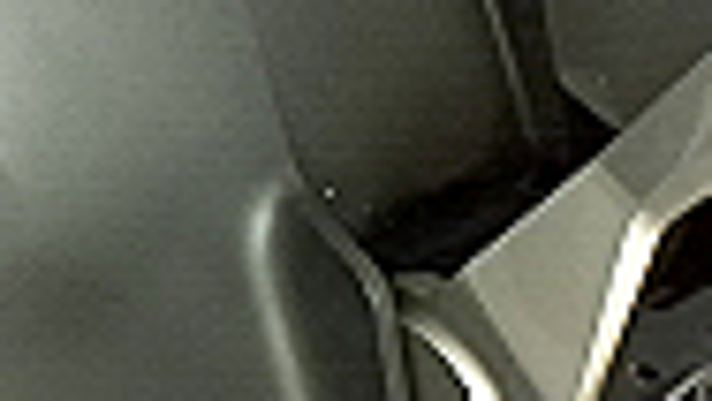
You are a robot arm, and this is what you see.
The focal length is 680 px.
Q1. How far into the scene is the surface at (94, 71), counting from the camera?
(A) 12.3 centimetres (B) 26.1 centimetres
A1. B

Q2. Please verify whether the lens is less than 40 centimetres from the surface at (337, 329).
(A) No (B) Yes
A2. B

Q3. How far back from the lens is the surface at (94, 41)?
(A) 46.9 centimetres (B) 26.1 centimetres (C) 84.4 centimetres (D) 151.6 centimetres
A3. B

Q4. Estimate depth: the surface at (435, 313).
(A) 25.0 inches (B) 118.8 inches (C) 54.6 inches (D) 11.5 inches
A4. D

